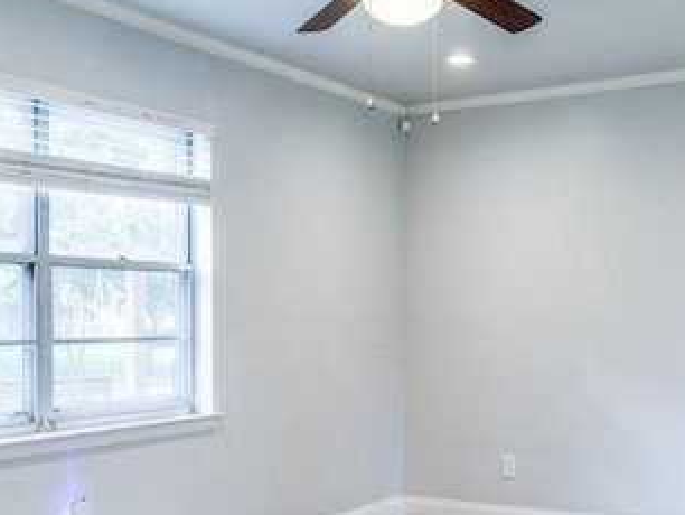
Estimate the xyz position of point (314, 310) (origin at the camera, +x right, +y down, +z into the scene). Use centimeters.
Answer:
(-15, 29, 529)

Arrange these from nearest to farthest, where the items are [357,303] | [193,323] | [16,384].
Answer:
[16,384]
[193,323]
[357,303]

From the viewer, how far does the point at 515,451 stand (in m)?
5.56

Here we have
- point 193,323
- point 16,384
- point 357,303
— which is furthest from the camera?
point 357,303

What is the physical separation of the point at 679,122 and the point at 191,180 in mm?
2571

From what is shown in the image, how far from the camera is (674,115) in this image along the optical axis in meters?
5.16

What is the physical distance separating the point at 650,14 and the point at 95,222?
251 centimetres

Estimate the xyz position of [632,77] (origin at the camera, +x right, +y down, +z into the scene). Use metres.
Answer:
(1.56, -0.96, 5.24)

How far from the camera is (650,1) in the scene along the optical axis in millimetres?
4000

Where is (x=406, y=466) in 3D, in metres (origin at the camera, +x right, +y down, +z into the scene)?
(0.40, 1.30, 5.95)

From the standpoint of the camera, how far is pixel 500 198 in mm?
5692

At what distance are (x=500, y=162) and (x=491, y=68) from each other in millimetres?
758

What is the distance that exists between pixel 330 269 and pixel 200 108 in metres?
1.26

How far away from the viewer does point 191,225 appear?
15.3ft

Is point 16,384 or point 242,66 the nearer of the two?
point 16,384

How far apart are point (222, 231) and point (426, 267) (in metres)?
1.66

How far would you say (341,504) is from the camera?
213 inches

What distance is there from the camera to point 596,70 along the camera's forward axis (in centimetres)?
513

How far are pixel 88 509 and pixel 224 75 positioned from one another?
6.93ft

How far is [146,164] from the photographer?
436 centimetres

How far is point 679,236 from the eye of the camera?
5.11 meters

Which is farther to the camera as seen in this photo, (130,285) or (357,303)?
(357,303)

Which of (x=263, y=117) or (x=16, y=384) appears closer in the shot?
(x=16, y=384)
